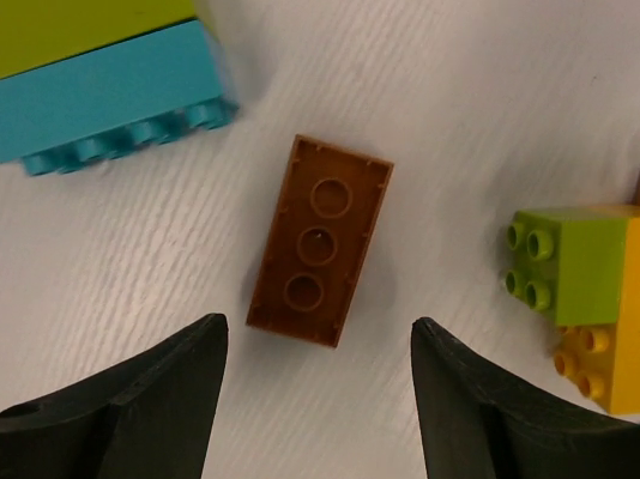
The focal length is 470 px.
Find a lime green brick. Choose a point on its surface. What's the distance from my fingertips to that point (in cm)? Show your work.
Where the fingertips would meet: at (315, 326), depth ≈ 14.9 cm
Lime green brick: at (566, 274), depth ≈ 13.6 cm
Forward = object depth - fingertip depth = 13.6 - 14.9 = -1.3 cm
Right of the fingertips ≈ 7.4 cm
Down from the fingertips ≈ -1.7 cm
Distance = √(forward² + right² + down²) = √((-1.3)² + 7.4² + (-1.7)²) = 7.7 cm
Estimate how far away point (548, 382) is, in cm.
17.7
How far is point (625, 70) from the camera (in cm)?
15.1
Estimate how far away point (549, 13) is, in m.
0.146
